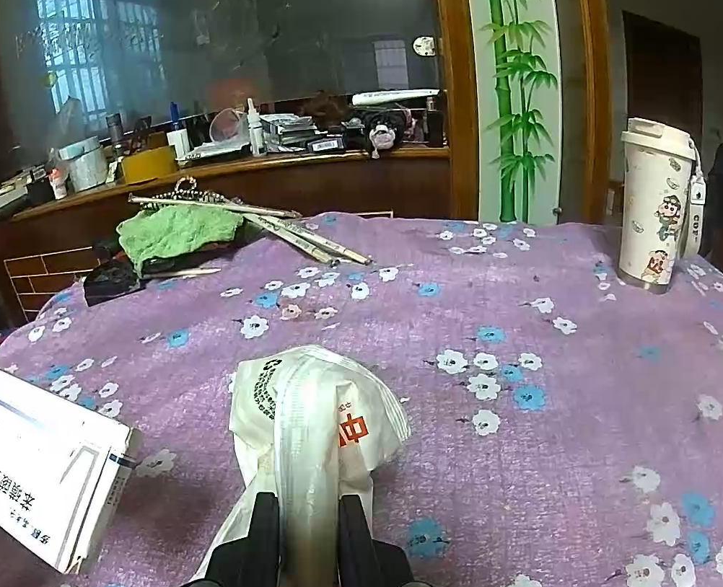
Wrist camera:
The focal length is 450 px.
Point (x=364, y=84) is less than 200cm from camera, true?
Yes
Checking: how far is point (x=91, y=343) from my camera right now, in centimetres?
Close to 35.8cm.
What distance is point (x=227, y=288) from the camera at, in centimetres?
43.4cm from the camera.
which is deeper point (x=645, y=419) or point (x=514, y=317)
I'd go with point (x=514, y=317).
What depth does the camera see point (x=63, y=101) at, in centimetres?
Estimated at 87.4cm.
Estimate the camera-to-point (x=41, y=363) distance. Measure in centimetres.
Around 32.7cm.
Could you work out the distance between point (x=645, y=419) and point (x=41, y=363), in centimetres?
Around 49.5cm.
